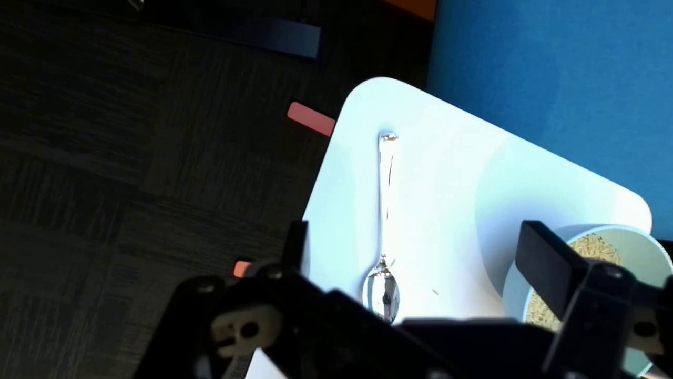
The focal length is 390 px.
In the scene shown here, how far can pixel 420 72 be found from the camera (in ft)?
3.139

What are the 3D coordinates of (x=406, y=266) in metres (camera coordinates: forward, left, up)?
(0.361, -0.063, -0.071)

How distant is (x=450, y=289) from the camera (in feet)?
1.227

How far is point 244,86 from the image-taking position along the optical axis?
0.886 meters

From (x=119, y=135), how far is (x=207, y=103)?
20.3 cm

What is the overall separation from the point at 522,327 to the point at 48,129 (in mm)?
1001

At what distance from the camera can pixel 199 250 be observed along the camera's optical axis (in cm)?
92.0

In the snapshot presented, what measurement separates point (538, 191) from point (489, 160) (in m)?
0.063

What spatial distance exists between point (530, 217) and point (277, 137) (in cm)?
65.0

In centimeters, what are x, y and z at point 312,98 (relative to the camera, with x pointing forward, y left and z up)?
(91.8, 6.5, 22.0)

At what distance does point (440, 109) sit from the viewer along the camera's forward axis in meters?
0.346

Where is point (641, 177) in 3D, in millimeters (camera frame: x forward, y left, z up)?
(597, -467, 21)

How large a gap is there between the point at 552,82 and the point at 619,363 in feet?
1.857

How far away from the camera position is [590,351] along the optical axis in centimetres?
7.6

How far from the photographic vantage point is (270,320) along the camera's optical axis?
0.370ft

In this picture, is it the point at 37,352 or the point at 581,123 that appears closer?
the point at 581,123

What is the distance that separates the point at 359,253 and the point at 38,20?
875mm

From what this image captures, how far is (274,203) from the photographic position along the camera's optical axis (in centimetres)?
93.7

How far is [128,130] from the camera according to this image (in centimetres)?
85.4

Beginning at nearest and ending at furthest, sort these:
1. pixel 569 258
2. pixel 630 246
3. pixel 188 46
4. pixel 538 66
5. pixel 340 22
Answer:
pixel 569 258, pixel 630 246, pixel 538 66, pixel 188 46, pixel 340 22

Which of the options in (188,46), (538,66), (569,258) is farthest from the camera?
(188,46)

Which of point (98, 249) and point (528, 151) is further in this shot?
point (98, 249)
